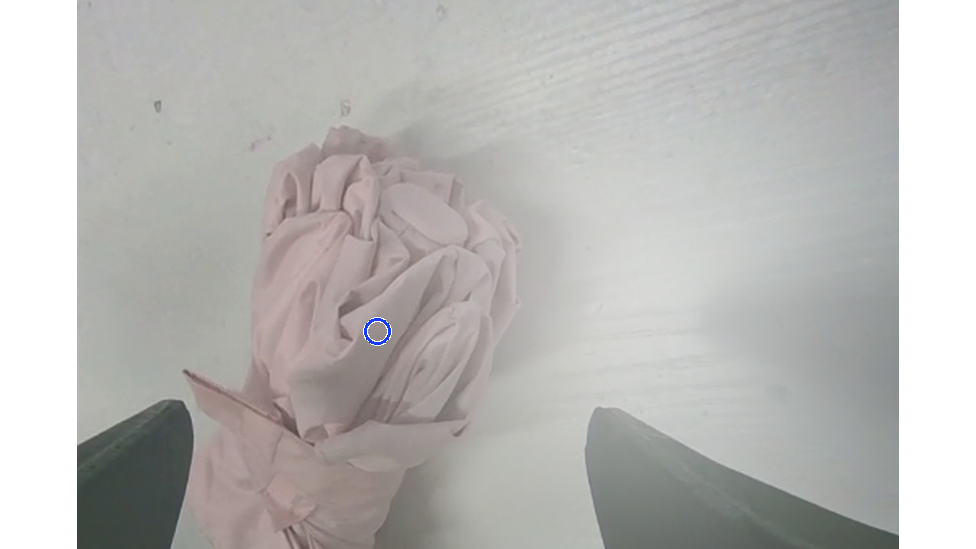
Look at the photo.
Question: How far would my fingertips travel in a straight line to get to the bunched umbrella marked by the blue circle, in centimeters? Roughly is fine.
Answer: 2

